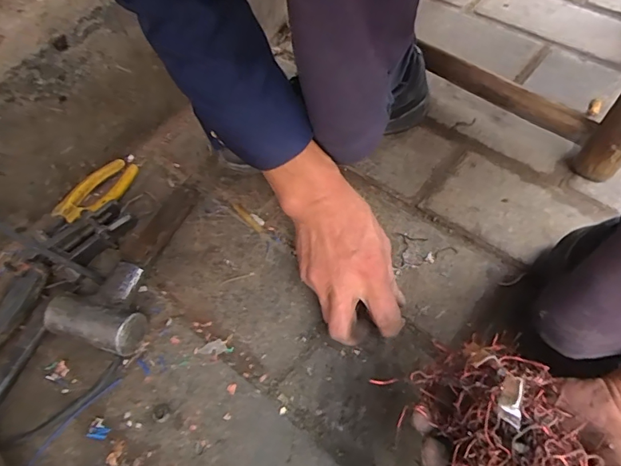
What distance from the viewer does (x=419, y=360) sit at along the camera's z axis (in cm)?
42.2

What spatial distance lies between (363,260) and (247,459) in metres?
0.194

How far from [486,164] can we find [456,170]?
37mm

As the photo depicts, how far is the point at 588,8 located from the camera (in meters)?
0.740

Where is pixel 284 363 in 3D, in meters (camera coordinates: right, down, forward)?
(-0.024, 0.122, 0.424)

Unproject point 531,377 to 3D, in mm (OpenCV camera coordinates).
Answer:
(125, 82, 264)

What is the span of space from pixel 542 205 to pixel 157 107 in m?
0.478

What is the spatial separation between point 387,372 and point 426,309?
7.7 centimetres

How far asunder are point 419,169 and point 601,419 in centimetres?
33.9

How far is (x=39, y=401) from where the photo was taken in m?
0.410

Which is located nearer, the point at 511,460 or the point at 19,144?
the point at 511,460

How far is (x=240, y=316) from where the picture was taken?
0.451m

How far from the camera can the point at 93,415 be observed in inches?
15.80

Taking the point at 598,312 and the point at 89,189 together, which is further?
the point at 89,189

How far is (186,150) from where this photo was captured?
583 millimetres

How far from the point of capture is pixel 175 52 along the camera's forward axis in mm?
333

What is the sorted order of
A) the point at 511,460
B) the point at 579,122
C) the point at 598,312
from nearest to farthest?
the point at 511,460 < the point at 598,312 < the point at 579,122

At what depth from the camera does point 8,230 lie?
0.498m

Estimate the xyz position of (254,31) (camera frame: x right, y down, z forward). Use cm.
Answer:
(-4.3, -15.6, 35.0)

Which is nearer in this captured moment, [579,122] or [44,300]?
[44,300]

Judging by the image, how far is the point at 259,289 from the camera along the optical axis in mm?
467

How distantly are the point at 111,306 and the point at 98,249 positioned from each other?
0.330 ft

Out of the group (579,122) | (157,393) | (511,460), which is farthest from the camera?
(579,122)
